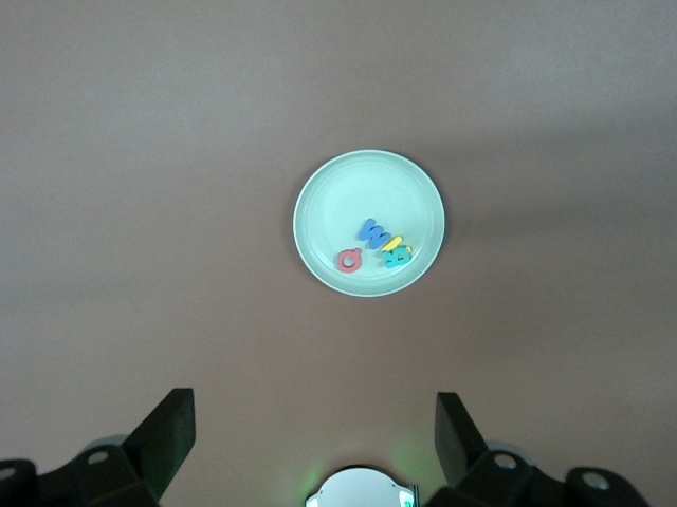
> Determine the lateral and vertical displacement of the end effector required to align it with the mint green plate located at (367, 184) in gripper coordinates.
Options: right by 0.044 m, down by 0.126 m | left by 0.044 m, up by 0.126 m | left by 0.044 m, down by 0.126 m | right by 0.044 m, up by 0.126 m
right by 0.044 m, up by 0.126 m
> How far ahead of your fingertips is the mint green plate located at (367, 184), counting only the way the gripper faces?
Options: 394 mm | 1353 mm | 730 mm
394 mm
